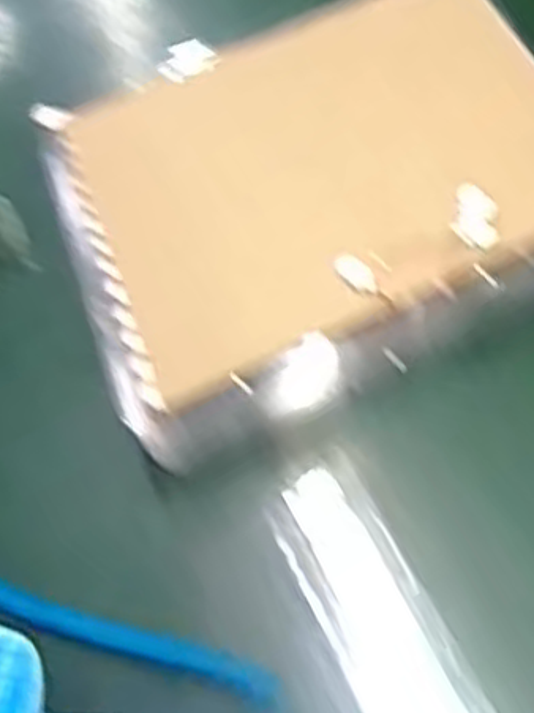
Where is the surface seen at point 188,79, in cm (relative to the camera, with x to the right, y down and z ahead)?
(-3.7, -12.8, 44.8)

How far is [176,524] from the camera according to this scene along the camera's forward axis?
411 millimetres

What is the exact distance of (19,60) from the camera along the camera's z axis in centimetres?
52.9

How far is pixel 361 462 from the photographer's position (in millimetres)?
396

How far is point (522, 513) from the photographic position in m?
0.386

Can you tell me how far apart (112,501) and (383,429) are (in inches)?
4.40

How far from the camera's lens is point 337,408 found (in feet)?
1.316

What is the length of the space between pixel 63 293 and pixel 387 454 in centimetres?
16.5

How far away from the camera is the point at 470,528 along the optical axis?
15.23 inches

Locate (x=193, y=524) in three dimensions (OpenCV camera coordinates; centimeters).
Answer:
(-2.8, 6.4, 41.0)

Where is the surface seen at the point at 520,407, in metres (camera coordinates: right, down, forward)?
(0.100, 0.020, 0.391)

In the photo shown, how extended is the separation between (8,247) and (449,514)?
234 millimetres

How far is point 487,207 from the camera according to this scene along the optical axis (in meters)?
0.373

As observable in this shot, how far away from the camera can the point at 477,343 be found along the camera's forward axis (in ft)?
1.302

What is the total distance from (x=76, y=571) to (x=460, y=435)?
0.524ft

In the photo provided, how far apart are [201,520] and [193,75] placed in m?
0.199

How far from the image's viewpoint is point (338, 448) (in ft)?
1.308
